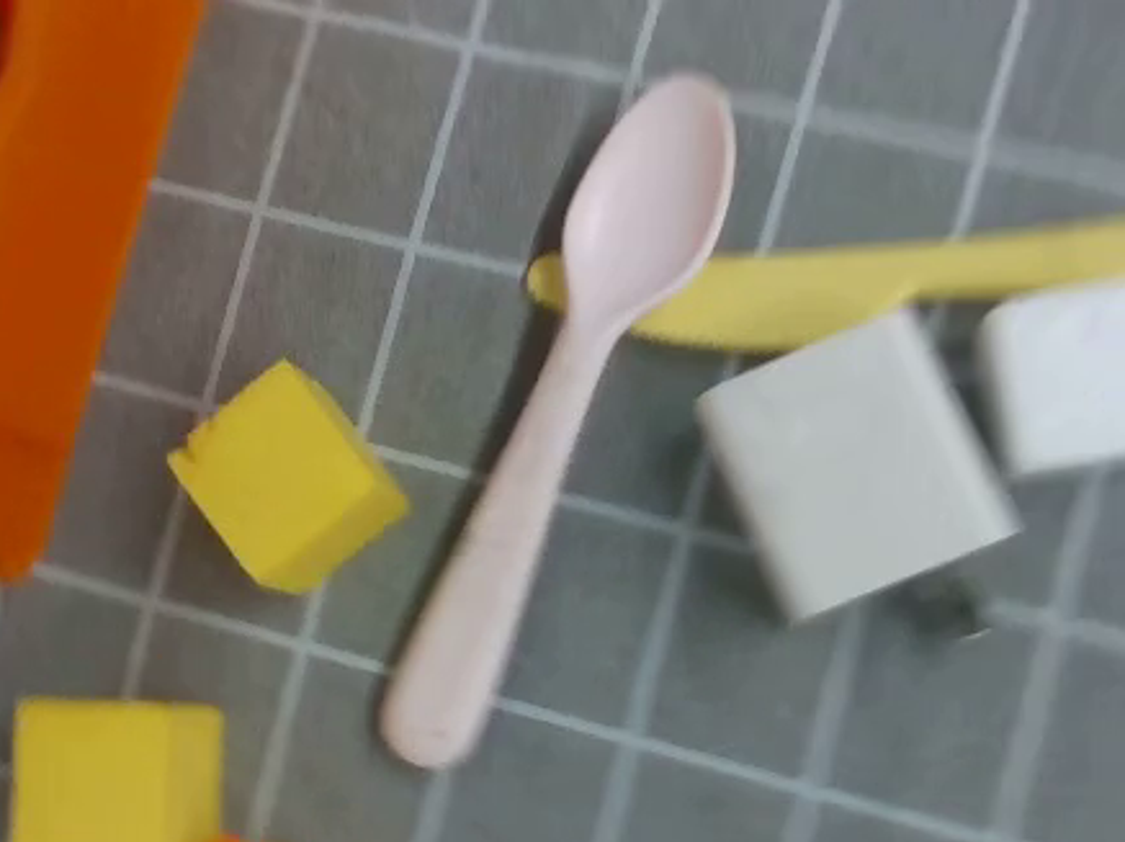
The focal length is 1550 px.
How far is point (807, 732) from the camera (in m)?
0.341
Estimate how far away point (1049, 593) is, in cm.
33.2
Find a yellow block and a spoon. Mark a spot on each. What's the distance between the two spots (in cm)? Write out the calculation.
Yellow block: at (289, 487), depth ≈ 33.9 cm
Spoon: at (650, 204), depth ≈ 35.0 cm
Offset across the image ≈ 10.3 cm
Depth offset = 35.0 - 33.9 = 1.1 cm
Distance = √(offset across the image² + depth offset²) = √(10.3² + 1.1²) = 10.4 cm
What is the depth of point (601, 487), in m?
0.357
